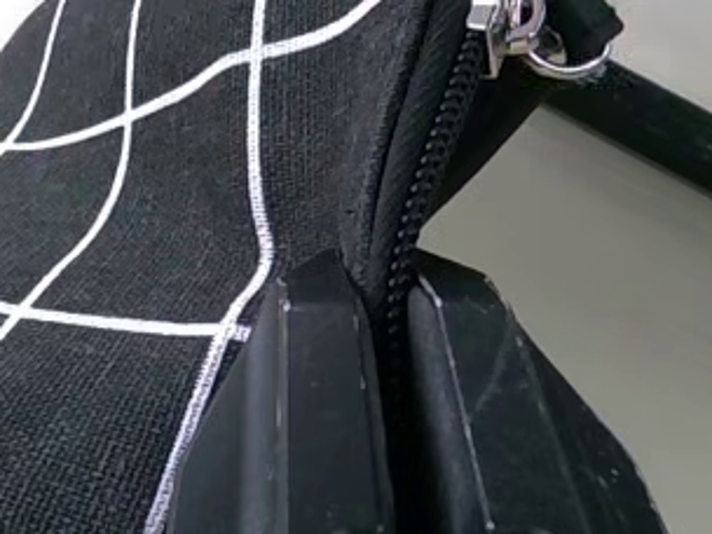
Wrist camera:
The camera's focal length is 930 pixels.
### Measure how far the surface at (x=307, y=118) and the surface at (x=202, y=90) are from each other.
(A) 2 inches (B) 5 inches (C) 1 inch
(C)

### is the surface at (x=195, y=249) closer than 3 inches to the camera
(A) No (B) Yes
(A)

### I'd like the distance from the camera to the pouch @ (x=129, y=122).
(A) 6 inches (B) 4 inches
(A)

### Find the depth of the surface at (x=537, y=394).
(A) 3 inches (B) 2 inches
(A)

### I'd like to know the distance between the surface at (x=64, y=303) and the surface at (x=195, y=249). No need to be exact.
1 inch.

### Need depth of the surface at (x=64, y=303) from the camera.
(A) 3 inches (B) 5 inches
(B)

